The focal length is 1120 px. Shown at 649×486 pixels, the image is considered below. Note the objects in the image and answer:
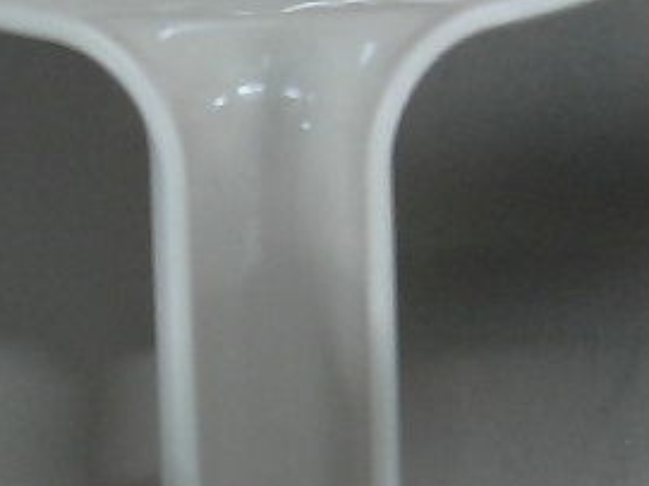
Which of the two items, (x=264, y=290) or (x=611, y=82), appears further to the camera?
(x=611, y=82)

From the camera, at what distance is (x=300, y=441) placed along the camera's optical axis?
15.1 centimetres

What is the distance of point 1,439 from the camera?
8.64 inches

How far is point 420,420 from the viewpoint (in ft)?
0.76

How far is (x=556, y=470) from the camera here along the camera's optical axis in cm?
23.8

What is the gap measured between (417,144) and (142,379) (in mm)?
71

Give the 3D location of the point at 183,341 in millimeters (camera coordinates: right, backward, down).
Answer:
(-19, -147, 13)

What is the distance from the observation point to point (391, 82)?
0.15 meters

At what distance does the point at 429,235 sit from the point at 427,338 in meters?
0.02

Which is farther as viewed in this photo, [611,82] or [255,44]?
[611,82]

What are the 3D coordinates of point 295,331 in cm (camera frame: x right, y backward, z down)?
(-0.4, -15.2, 1.2)

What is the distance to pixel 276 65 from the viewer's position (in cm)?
15.4

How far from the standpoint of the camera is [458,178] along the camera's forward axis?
0.22 metres

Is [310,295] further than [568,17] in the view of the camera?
No

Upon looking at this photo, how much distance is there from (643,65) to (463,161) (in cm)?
3.8

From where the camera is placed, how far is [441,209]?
22.2cm

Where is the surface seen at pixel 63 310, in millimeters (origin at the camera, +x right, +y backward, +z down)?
(-51, -216, 13)

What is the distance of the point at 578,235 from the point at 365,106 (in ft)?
0.29

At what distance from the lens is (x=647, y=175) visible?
22.6cm

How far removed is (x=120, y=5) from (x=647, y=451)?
141 mm

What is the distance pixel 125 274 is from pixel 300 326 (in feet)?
0.24
